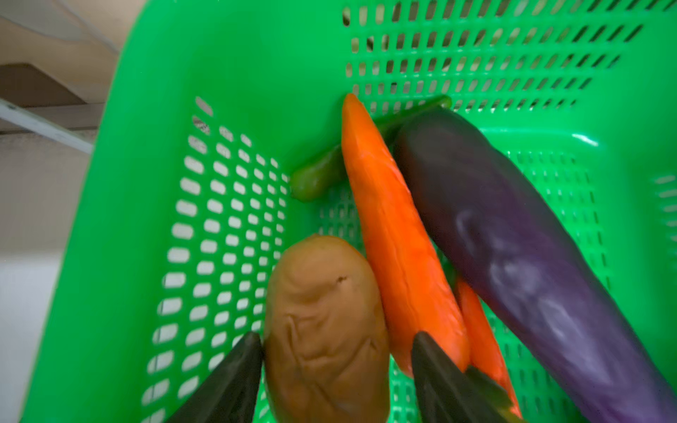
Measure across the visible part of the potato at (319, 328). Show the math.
Real size ≈ 4.6 cm
Edges: (264, 329), (385, 328)
Apparent size = sqrt((385 - 264)^2 + (329 - 328)^2) = 121 px
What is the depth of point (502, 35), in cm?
11.5
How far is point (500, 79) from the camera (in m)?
0.136
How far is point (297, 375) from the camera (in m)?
0.079
